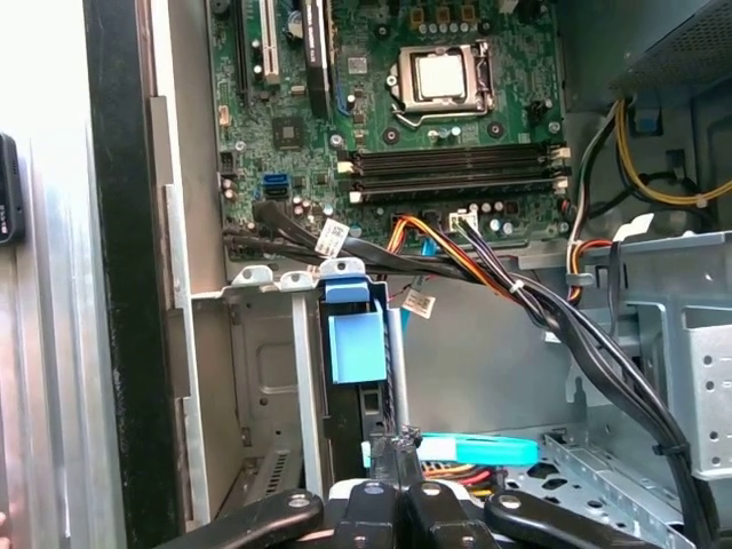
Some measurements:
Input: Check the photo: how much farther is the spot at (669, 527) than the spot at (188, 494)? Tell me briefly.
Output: Depth difference is 4.7 centimetres.
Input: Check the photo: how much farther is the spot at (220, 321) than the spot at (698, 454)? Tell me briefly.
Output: Depth difference is 11.6 centimetres.
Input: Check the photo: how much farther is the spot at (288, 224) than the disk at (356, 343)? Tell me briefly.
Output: Depth difference is 8.1 centimetres.
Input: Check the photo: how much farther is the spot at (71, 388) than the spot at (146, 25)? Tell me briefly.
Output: Depth difference is 16.4 centimetres.
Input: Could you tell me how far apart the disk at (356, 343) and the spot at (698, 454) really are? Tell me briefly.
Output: The distance is about 14.4 centimetres.
